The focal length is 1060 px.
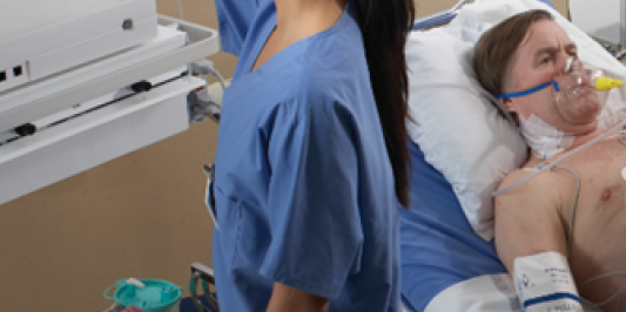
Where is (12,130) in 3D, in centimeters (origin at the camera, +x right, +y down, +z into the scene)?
(-39, -3, 138)

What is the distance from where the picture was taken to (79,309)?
10.1ft

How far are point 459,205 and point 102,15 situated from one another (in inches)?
43.0

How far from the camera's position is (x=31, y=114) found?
53.6 inches

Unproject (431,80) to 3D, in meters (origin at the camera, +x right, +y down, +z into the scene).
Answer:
(0.26, -0.17, 2.36)

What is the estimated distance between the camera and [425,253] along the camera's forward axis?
216 centimetres

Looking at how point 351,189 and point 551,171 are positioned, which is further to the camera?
point 551,171

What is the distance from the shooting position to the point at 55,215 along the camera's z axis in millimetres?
2920

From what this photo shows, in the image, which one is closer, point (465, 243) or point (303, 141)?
point (303, 141)

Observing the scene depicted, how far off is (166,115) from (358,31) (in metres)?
0.36

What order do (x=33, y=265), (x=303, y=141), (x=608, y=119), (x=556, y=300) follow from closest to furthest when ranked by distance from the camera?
(x=303, y=141) → (x=556, y=300) → (x=608, y=119) → (x=33, y=265)

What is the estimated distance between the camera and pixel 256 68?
4.52 ft

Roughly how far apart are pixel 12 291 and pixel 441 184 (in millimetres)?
1338

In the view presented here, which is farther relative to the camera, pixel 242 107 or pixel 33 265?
pixel 33 265

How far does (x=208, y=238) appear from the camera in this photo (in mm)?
3125

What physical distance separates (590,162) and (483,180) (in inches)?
9.4

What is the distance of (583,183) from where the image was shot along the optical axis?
224 centimetres

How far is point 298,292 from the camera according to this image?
1289mm

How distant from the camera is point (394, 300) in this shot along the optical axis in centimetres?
146

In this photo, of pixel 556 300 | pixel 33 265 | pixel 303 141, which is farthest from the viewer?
pixel 33 265

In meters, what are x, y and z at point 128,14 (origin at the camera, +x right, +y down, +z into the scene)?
(-0.26, -0.20, 1.47)

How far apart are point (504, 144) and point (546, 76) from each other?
175 millimetres

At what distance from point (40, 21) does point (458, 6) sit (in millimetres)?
1469
